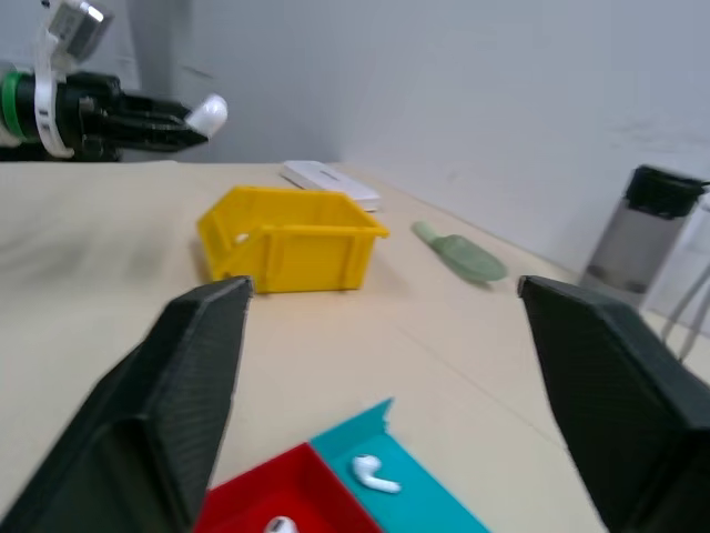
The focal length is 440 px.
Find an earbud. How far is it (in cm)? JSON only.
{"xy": [366, 465], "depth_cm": 28.1}
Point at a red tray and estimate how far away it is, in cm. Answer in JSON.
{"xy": [294, 485], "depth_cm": 25.8}
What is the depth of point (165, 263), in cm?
47.7
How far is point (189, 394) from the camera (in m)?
0.06
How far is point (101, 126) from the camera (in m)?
0.33
